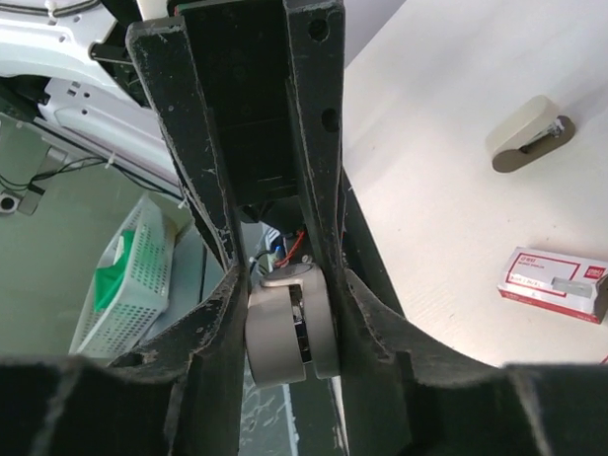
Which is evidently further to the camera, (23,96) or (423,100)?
(423,100)

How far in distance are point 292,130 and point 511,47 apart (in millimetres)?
367

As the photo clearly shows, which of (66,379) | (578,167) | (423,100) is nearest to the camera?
(66,379)

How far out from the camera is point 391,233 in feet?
1.488

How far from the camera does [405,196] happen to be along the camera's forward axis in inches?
18.19

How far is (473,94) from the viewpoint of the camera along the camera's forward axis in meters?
0.451

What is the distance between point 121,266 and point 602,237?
86.5cm

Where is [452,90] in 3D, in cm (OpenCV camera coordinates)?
(16.7, -15.5, 47.7)

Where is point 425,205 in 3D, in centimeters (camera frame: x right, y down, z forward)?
(12.4, -2.3, 43.2)

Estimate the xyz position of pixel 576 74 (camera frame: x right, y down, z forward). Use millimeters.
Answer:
(234, -132, 363)

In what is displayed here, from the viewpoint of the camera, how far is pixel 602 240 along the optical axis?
29.0cm

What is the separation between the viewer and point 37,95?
43.3cm

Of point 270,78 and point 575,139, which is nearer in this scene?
point 270,78

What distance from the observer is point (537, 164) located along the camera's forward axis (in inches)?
13.94

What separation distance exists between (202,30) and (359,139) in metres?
0.444

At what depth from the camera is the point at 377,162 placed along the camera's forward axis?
52.7 centimetres

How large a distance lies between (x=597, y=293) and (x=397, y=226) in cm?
21.1

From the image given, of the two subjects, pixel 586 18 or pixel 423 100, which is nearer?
pixel 586 18

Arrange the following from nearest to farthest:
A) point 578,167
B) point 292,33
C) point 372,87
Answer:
point 292,33 < point 578,167 < point 372,87

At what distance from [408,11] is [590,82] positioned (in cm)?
36.3

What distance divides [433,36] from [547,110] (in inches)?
11.05

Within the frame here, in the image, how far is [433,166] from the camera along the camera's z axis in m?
0.448

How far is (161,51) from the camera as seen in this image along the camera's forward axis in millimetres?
146
